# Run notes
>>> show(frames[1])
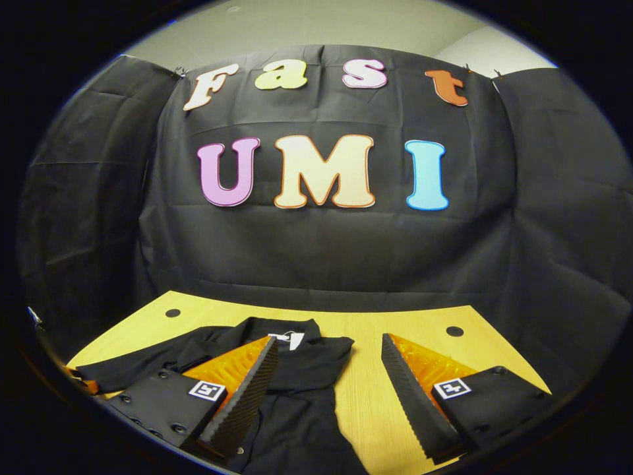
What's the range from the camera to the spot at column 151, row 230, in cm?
about 85.1 centimeters
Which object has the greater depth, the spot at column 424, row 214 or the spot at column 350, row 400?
the spot at column 424, row 214
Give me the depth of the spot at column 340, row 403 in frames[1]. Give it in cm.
about 26.1 centimeters
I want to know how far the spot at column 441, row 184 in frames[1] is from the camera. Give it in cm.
about 70.2 centimeters
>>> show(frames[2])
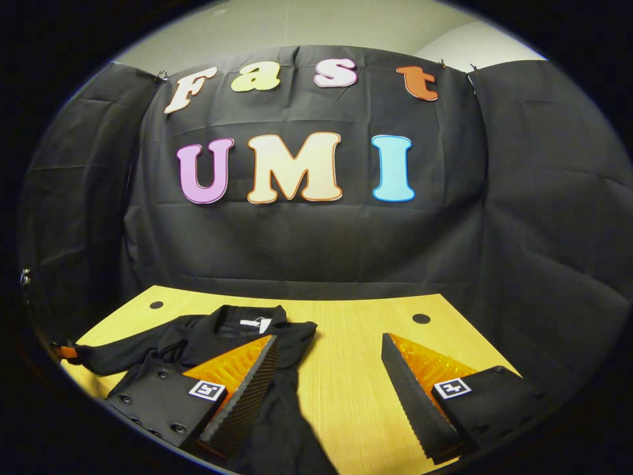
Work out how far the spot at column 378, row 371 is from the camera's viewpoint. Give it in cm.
about 33.3 centimeters
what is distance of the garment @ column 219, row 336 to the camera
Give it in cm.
about 43.2 centimeters
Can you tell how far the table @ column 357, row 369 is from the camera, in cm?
about 34.3 centimeters
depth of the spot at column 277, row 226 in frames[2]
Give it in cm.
about 83.3 centimeters
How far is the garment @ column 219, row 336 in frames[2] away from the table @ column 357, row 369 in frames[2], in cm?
about 33.1 centimeters
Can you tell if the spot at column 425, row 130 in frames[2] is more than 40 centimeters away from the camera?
yes
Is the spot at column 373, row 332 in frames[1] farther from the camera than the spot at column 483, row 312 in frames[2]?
no
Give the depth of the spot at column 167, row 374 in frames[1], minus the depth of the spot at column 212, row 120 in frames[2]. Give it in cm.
-70.3 centimeters
